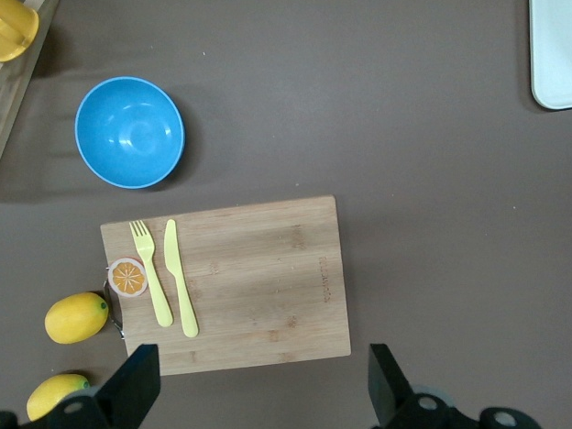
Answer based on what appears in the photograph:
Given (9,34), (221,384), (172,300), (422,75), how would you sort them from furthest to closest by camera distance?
1. (221,384)
2. (172,300)
3. (422,75)
4. (9,34)

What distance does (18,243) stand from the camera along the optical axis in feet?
1.687

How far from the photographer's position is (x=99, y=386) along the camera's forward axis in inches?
21.60

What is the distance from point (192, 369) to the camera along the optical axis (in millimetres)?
528

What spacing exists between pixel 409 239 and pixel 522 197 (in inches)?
6.65

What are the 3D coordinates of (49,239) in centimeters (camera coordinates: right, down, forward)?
(-34.5, 3.7, 51.3)

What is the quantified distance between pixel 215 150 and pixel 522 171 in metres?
0.427

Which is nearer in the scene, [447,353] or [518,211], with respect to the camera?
[518,211]

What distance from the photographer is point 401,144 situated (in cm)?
48.7

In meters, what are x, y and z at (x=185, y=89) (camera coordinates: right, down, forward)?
(-0.136, -0.169, 0.480)

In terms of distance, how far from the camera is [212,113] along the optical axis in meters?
0.485

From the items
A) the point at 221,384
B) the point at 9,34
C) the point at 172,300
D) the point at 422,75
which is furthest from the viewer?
the point at 221,384

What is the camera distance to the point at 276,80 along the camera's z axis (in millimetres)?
477

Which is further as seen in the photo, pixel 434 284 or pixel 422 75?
pixel 434 284

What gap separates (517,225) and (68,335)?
64.2 cm

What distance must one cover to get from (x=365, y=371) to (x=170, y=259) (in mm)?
336

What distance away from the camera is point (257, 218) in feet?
1.617

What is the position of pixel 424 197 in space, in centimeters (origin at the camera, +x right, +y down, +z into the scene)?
(19.5, -2.4, 49.8)

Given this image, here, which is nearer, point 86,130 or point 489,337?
point 86,130

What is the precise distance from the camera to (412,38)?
1.533ft

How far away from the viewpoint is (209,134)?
0.489m

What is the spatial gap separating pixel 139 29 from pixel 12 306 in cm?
44.5

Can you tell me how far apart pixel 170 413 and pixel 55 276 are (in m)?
0.274
